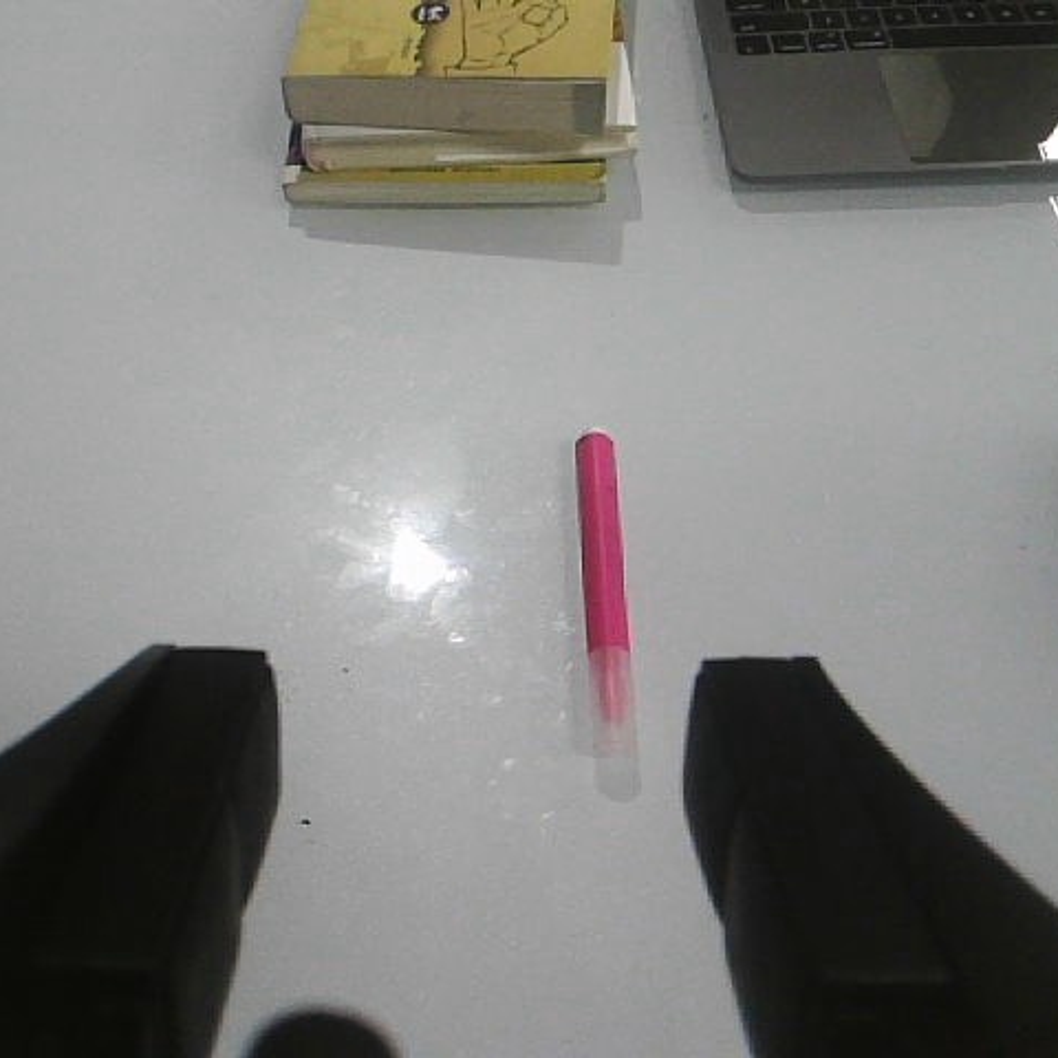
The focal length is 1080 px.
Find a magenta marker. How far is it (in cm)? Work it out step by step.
Pixel: (598, 483)
Opposite edges: (592, 430), (616, 753)
Size in the image = √((616 - 592)² + (753 - 430)²) = 324 px
Physical size ≈ 12.5 cm
Distance = focal length · physical size / size in the image = 1080 · 12.5 / 324 = 41.7 cm
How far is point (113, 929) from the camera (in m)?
0.078
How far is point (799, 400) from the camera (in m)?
0.453
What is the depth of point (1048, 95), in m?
0.543
